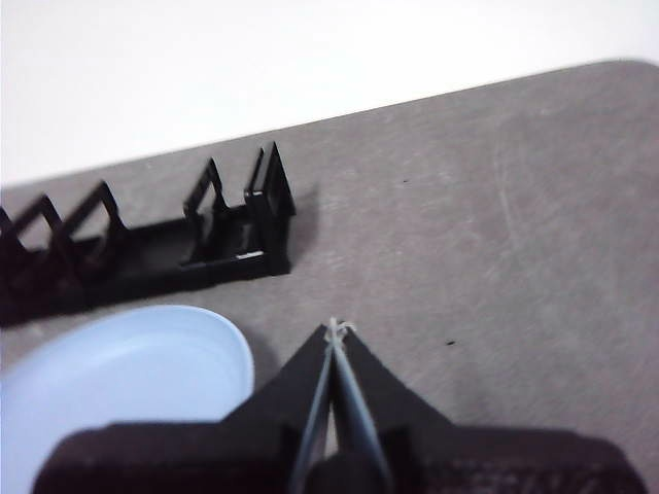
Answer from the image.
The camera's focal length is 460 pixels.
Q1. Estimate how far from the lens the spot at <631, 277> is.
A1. Its depth is about 30.3 cm.

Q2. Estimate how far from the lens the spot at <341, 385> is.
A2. Its depth is about 10.8 cm.

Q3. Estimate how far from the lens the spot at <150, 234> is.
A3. Its depth is about 48.9 cm.

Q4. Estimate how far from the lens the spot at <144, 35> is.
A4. Its depth is about 68.8 cm.

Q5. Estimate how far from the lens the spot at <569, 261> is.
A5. Its depth is about 32.9 cm.

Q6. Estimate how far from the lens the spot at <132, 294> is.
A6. Its depth is about 40.9 cm.

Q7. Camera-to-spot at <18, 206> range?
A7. Its depth is about 70.1 cm.

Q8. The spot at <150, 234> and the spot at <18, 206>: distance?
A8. Somewhere around 35.8 cm.

